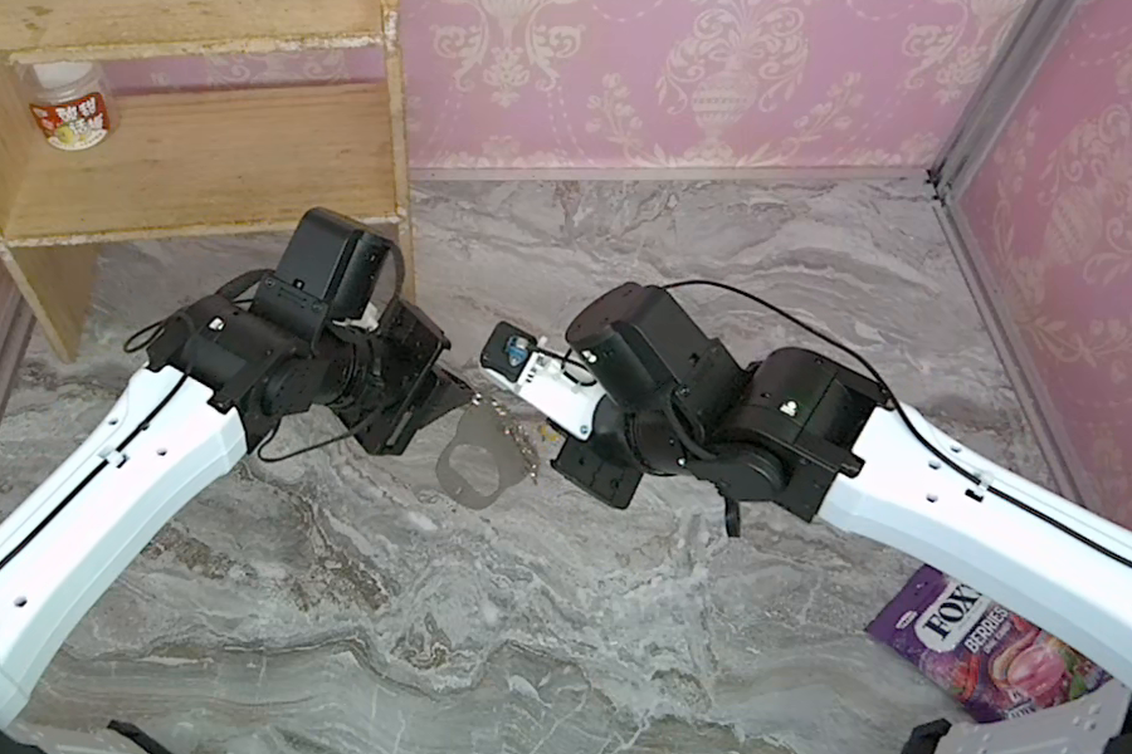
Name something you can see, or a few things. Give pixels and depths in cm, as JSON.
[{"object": "wooden two-tier shelf", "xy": [174, 71], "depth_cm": 115.7}]
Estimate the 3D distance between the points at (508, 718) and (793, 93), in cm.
80.3
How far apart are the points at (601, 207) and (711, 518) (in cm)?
43.3
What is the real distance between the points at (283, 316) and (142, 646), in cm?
45.3
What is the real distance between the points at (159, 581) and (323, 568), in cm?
15.6
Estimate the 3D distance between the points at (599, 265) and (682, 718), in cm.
51.6
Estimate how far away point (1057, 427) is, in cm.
104.7
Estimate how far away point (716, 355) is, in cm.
55.3
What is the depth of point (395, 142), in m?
0.83
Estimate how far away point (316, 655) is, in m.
0.85
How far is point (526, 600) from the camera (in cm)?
87.6
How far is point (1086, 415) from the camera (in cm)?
101.6
